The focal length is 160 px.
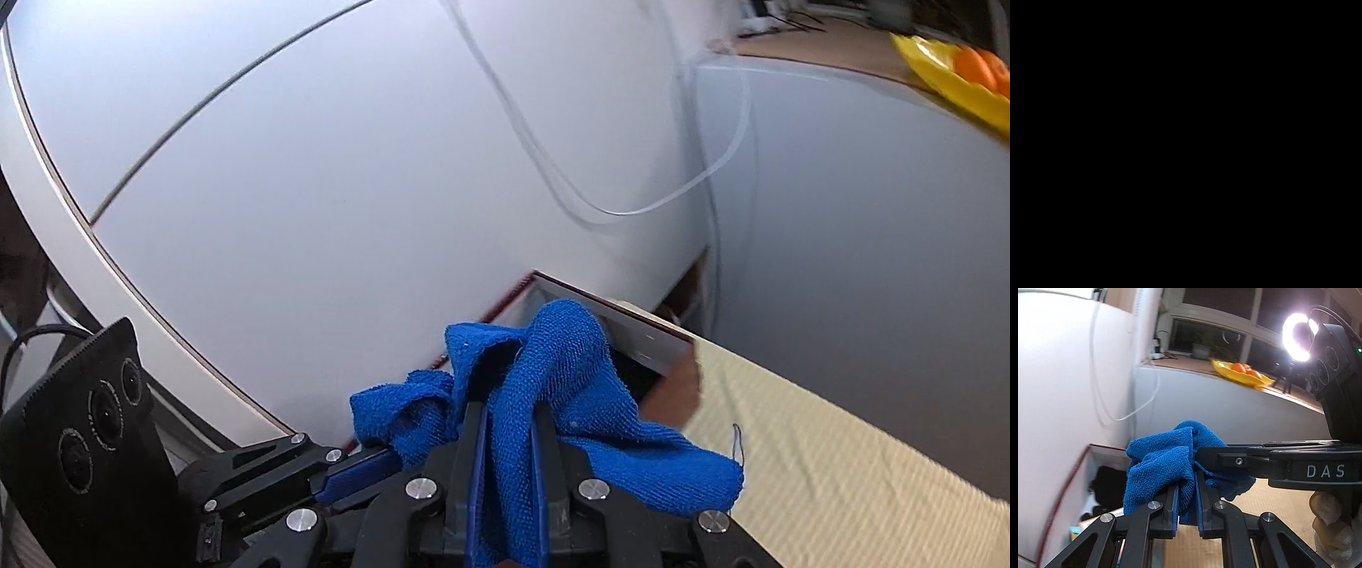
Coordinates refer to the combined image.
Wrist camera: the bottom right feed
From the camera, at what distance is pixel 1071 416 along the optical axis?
21.5 centimetres

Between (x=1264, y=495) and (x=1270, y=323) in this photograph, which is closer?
(x=1264, y=495)

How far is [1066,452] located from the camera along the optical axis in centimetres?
20.7

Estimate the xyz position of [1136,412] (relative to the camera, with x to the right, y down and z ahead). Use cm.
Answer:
(-22.4, -6.6, 62.7)

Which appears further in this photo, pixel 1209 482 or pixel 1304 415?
pixel 1304 415

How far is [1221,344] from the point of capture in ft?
3.746

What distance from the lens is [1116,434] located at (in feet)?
1.564

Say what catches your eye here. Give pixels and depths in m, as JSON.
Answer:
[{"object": "blue cloth", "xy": [1160, 466], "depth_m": 0.100}]

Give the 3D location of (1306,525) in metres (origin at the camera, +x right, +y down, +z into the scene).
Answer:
(0.335, 0.272, 0.283)

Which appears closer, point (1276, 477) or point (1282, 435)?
point (1276, 477)

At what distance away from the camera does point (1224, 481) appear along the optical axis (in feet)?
0.391

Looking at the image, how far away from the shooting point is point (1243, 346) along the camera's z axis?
45.40 inches

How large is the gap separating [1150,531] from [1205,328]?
1.336 metres

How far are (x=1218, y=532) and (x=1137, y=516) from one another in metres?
0.041

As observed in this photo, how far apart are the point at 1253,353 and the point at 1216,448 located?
1.374 meters

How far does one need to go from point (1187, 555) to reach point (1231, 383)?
573 mm

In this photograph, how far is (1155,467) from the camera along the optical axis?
3.89 inches

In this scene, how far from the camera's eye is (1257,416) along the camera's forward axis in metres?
0.653
